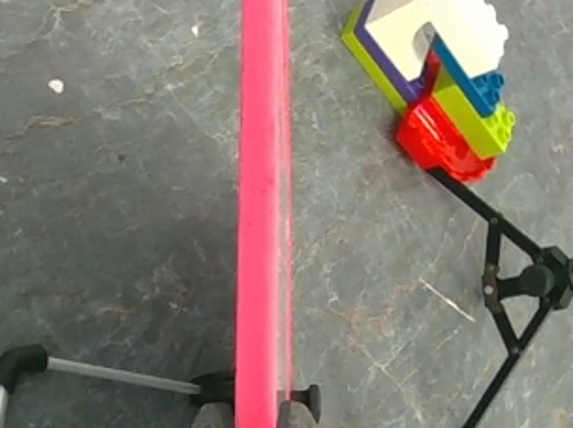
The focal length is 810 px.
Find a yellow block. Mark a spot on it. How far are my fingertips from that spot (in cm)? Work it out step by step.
Where the fingertips would meet: at (255, 419), depth ≈ 14.9 cm
Yellow block: at (489, 132), depth ≈ 53.1 cm
Ahead = object depth - fingertip depth = 53.1 - 14.9 = 38.2 cm
Right of the fingertips ≈ 14.8 cm
Down from the fingertips ≈ -14.0 cm
Total distance = √(ahead² + right² + down²) = √(38.2² + 14.8² + (-14.0)²) = 43.3 cm
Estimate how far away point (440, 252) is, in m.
0.558
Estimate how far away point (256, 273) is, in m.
0.129
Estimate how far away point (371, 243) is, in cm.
50.3
